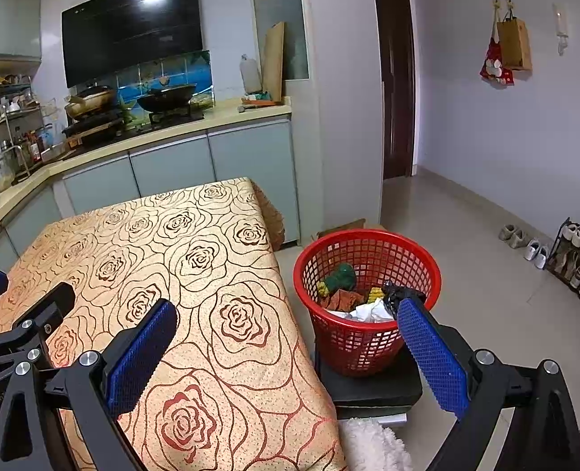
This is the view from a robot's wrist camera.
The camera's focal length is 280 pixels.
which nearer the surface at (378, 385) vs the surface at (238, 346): the surface at (238, 346)
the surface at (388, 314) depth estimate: 34.5 centimeters
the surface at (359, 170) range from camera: 112.3 centimeters
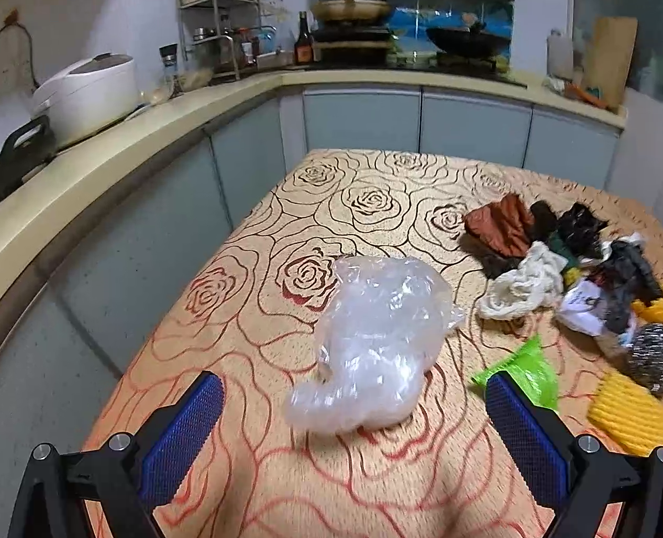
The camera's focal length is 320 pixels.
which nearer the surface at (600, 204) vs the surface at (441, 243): the surface at (441, 243)
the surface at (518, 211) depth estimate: 24.7 centimeters
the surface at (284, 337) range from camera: 23.5 centimeters
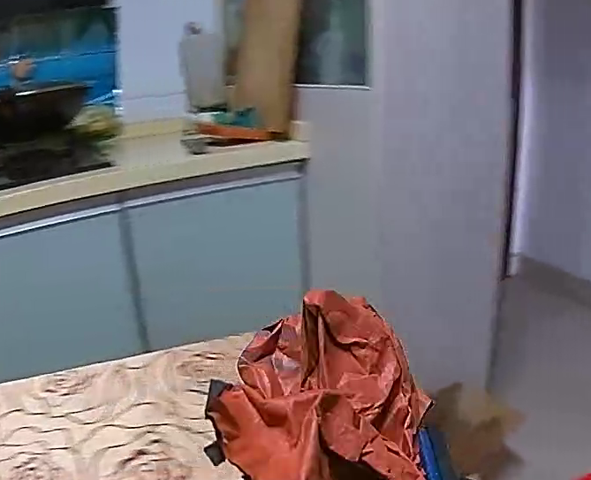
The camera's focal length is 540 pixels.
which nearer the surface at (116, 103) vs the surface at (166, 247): the surface at (166, 247)
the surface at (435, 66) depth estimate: 90.0 centimeters
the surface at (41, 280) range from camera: 94.3 centimeters
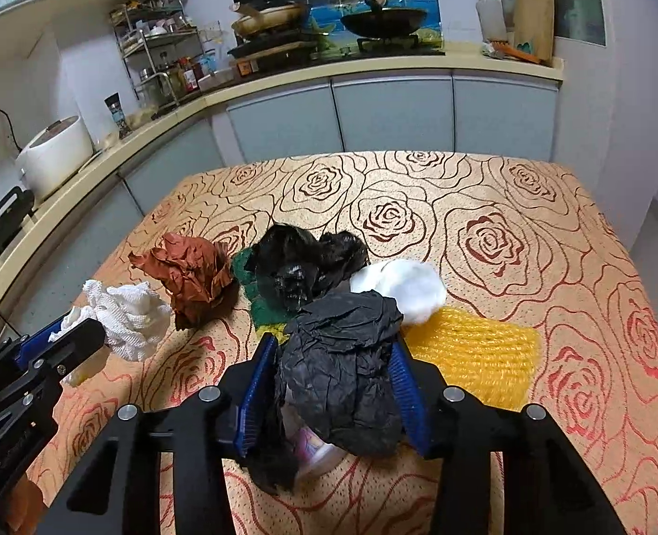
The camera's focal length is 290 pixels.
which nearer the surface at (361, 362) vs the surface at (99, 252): the surface at (361, 362)
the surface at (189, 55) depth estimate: 100.0 centimeters
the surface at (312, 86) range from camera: 74.4 centimeters
